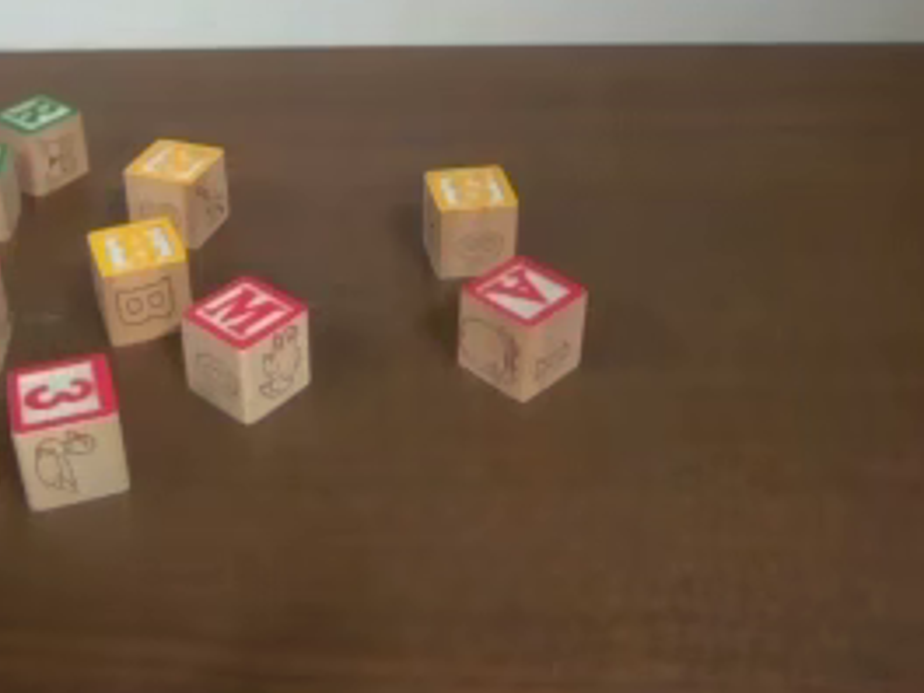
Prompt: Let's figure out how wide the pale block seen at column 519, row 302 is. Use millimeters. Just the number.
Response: 43

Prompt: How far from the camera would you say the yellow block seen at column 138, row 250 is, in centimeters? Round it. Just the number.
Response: 40

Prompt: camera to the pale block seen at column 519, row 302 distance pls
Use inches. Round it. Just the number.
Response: 14

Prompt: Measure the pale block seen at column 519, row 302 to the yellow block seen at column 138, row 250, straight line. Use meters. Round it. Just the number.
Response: 0.13

